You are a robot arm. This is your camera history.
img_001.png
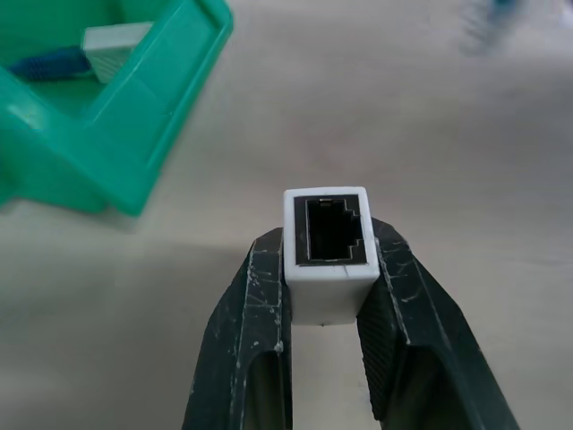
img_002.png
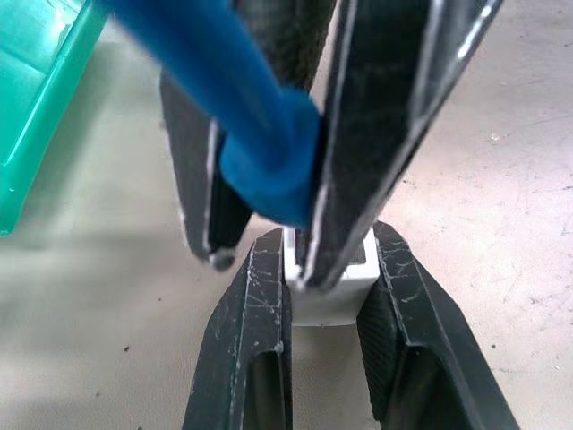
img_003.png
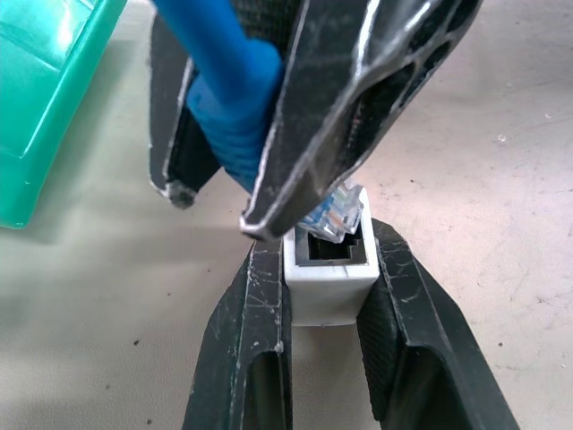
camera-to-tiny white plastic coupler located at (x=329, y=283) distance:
6.7cm.
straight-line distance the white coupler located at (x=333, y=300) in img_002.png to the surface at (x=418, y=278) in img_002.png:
1.7cm.
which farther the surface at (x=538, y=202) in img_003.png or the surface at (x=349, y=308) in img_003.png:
The surface at (x=538, y=202) in img_003.png.
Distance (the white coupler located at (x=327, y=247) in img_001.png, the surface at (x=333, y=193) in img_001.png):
1.3cm.
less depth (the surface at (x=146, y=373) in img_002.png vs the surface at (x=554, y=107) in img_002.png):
The surface at (x=146, y=373) in img_002.png.
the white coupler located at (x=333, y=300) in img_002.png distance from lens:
7.3cm.
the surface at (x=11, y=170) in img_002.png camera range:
8.9cm.
